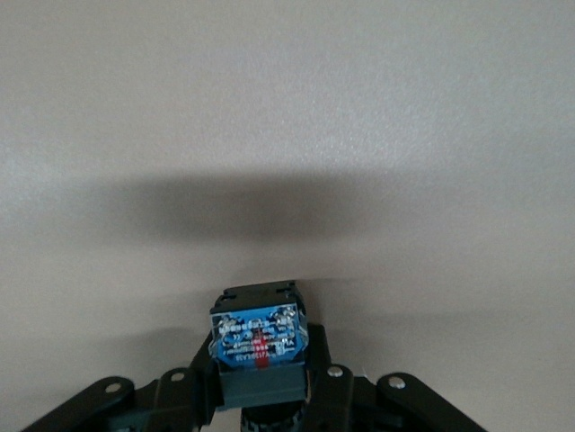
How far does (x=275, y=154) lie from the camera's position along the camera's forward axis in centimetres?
14.6

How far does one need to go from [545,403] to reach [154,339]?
18.0 cm

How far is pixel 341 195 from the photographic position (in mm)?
147

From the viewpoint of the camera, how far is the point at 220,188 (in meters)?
0.149

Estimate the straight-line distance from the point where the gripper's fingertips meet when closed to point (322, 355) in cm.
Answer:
4.2

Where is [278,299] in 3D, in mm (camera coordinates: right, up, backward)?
(-4, -31, -133)

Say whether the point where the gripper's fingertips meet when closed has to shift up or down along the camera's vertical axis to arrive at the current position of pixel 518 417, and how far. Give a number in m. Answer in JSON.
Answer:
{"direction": "down", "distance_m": 0.031}

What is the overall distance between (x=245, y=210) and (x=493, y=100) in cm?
11.2

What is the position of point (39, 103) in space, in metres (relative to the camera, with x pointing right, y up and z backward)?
(-0.107, 0.049, -0.148)

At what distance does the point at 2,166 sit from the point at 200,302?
0.347ft

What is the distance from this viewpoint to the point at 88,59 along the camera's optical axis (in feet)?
0.474

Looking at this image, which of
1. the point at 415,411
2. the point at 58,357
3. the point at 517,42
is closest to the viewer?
the point at 415,411

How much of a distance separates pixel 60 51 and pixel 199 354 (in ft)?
0.449

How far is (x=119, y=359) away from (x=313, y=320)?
92 millimetres

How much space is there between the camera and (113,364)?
0.161 meters

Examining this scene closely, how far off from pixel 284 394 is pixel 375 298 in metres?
0.055

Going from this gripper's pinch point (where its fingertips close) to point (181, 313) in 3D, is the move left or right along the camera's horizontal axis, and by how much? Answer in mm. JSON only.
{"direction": "left", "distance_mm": 38}

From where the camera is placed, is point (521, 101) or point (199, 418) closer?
point (199, 418)

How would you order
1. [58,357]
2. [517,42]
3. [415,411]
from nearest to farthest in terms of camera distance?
[415,411], [517,42], [58,357]

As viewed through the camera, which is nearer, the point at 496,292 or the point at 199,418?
the point at 199,418

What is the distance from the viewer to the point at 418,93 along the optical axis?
141 mm

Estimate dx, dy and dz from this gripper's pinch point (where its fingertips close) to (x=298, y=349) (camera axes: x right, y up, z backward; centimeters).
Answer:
(1.4, 1.1, 3.6)

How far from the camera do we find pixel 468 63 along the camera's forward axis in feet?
0.455

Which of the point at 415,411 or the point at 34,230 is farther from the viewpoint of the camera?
the point at 34,230

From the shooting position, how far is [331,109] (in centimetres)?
14.3

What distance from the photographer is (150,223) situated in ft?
0.499

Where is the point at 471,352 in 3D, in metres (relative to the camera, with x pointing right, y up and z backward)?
(0.081, -0.060, -0.154)
